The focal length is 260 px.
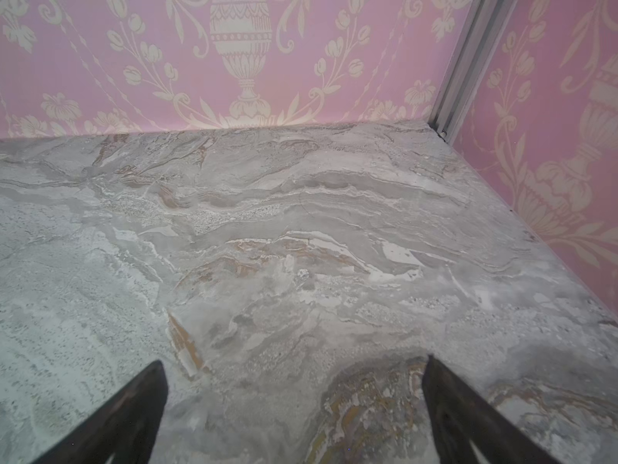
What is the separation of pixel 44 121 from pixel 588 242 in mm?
708

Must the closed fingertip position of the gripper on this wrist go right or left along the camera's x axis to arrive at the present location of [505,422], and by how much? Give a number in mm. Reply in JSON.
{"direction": "right", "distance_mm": 57}

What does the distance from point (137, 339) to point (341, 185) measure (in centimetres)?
23.7

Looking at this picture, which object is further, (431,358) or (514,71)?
(514,71)

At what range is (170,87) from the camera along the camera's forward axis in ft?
1.19

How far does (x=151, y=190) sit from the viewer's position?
0.928 ft

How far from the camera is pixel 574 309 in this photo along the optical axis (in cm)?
21.5

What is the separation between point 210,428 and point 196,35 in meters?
0.40

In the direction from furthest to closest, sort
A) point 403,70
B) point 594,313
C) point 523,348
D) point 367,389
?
point 403,70 > point 594,313 > point 523,348 > point 367,389

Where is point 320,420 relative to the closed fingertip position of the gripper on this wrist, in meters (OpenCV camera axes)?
(0.013, 0.055, 0.061)

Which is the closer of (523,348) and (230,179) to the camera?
(523,348)

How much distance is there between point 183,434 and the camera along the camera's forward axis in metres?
0.15

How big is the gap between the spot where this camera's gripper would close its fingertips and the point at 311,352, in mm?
91

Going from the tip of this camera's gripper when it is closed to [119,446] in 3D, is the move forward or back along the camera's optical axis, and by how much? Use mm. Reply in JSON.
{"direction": "back", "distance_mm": 26}

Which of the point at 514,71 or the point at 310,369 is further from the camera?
the point at 514,71

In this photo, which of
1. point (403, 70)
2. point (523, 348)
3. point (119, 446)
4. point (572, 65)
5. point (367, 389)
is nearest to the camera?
point (119, 446)

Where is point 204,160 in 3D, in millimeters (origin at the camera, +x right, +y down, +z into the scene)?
(-135, -87, 327)

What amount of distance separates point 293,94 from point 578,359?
1.329 feet

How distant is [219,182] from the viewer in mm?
298

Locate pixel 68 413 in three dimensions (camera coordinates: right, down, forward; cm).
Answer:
(-14.3, 10.1, 14.8)

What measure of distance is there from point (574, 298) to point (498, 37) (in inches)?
12.74

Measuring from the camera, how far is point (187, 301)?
19.9 cm

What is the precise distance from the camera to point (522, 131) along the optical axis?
341mm

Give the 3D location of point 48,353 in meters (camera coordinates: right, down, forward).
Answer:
(-0.179, 0.077, 0.168)

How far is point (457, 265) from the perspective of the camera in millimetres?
237

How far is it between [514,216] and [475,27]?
0.25 m

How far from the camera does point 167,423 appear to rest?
0.15 m
